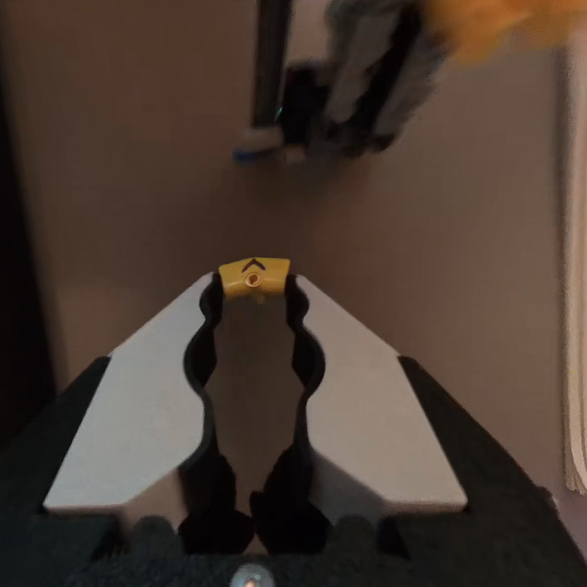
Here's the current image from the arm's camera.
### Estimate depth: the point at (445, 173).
196mm

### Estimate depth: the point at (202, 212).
171mm

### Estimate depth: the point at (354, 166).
185mm

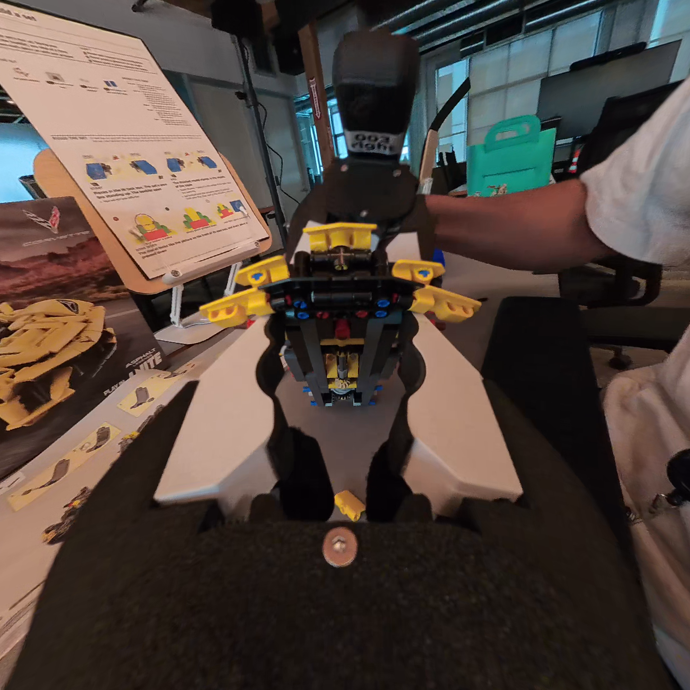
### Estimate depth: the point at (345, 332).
132mm

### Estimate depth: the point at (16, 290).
324mm

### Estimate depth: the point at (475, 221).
333mm

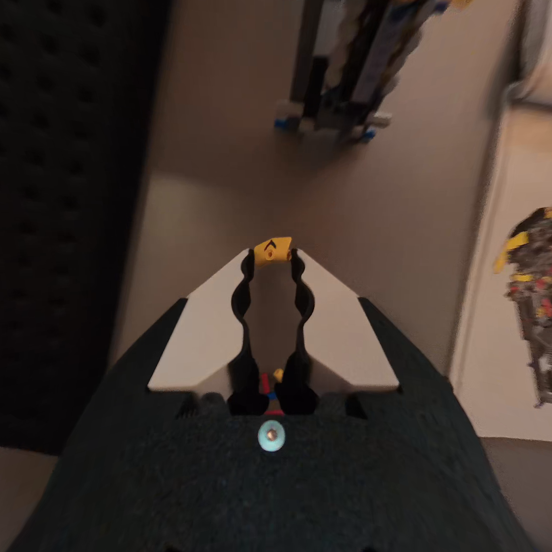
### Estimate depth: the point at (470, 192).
176mm

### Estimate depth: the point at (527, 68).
155mm

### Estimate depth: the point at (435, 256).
180mm

